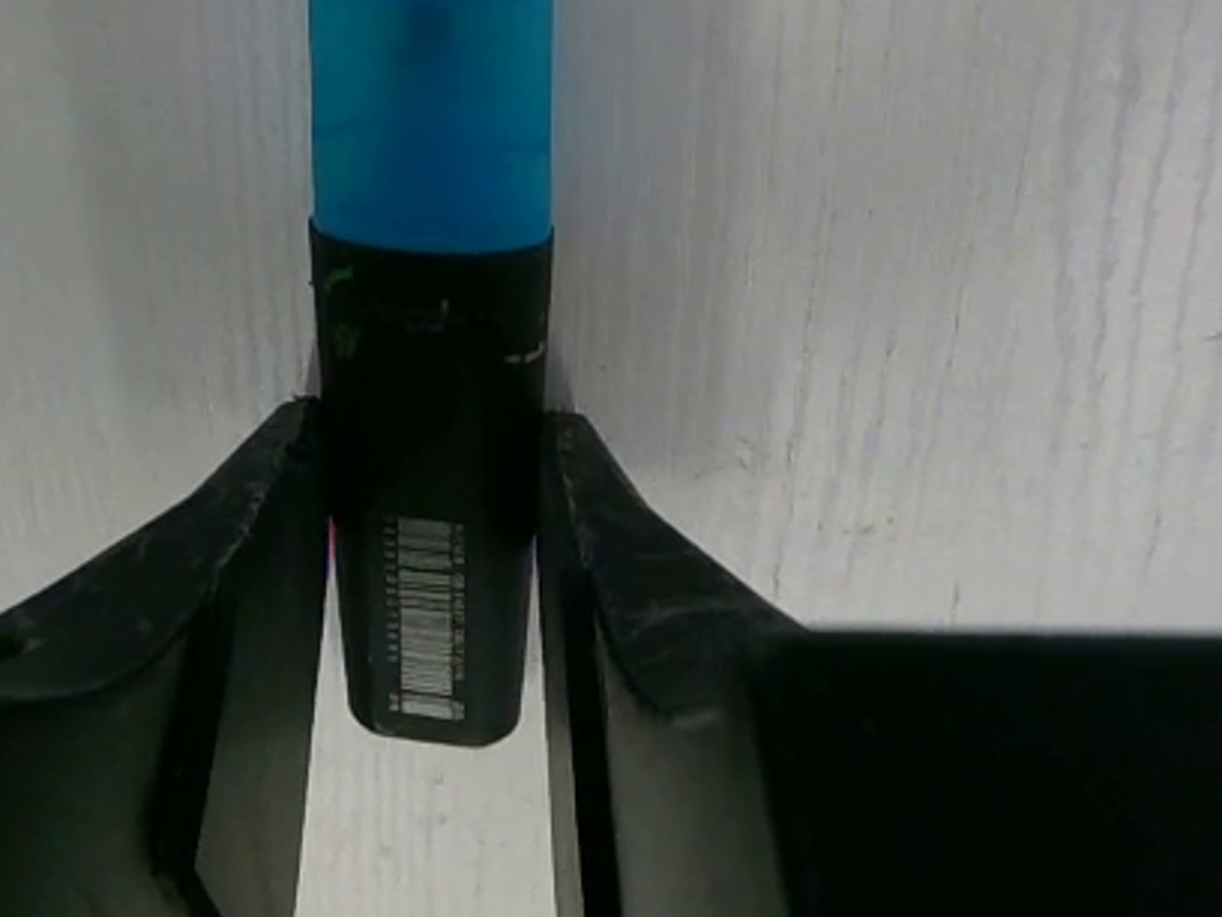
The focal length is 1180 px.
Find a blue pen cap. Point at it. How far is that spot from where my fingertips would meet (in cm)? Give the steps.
Where the fingertips would meet: pixel (438, 437), depth ≈ 14.9 cm
Blue pen cap: pixel (432, 22), depth ≈ 11.7 cm
Ahead = object depth - fingertip depth = 11.7 - 14.9 = -3.2 cm
Right of the fingertips ≈ 0.1 cm
Down from the fingertips ≈ -4.5 cm
Total distance = sqrt(ahead^2 + right^2 + down^2) = sqrt((-3.2)^2 + 0.1^2 + (-4.5)^2) = 5.5 cm
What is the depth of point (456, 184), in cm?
12.3
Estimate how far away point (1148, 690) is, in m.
0.033
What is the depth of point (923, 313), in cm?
13.7
